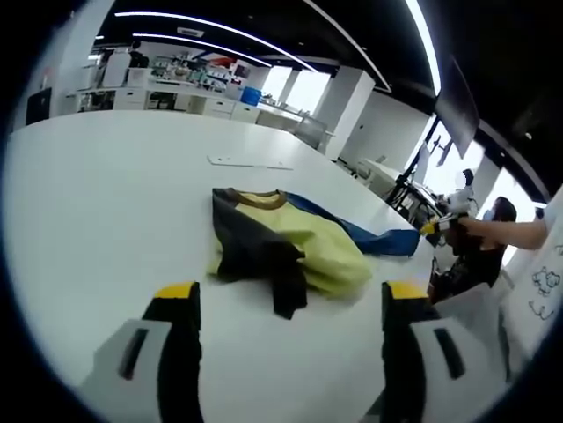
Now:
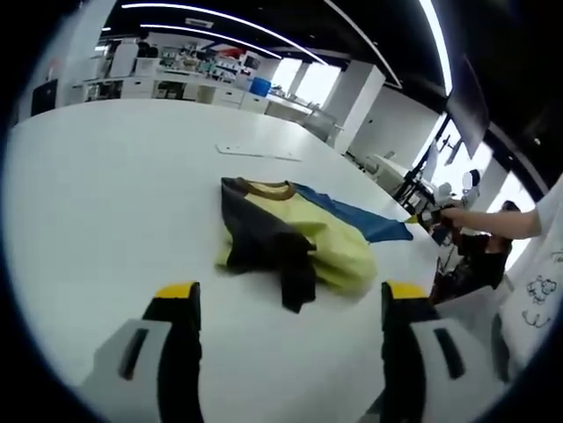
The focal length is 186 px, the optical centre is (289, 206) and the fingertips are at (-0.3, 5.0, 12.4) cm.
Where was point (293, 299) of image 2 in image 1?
[285, 306]
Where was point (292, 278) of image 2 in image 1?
[283, 285]
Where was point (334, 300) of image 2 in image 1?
[326, 306]
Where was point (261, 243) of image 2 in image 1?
[252, 252]
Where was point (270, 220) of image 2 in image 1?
[260, 230]
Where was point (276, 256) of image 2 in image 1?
[266, 264]
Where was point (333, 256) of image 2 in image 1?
[322, 262]
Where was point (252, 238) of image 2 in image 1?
[242, 247]
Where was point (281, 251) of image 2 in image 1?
[271, 260]
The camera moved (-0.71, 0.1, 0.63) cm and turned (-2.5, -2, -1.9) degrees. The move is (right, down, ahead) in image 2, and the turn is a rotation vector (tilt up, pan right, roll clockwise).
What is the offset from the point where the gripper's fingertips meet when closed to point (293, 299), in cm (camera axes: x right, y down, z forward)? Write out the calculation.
Match in image 1: (285, 306)
Lens distortion: small
With the camera's turn undone = (285, 306) rotated by (2.5, 2, 1.9) degrees = (288, 296)
Disparity in x = 288 − 293 = -5 px, too small to triangulate
Estimated depth ≈ 21.2 cm
Right of the camera ≈ 0.6 cm
Down from the camera ≈ 11.6 cm
Offset = (right, down, depth) − fingertips = (0.6, 11.6, 21.2) − (-0.3, 5.0, 12.4) = (0.9, 6.6, 8.8) cm
Is that point where the fingertips would close? no
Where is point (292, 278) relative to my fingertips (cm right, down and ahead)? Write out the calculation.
Match in image 1: (283, 285)
Lens distortion: small
With the camera's turn undone = (283, 285) rotated by (2.5, 2, 1.9) degrees = (287, 275)
Disparity in x = 287 − 292 = -5 px, too small to triangulate
Estimated depth ≈ 22.5 cm
Right of the camera ≈ 0.4 cm
Down from the camera ≈ 9.1 cm
Offset = (right, down, depth) − fingertips = (0.4, 9.1, 22.5) − (-0.3, 5.0, 12.4) = (0.7, 4.1, 10.1) cm
Is that point where the fingertips would close? no
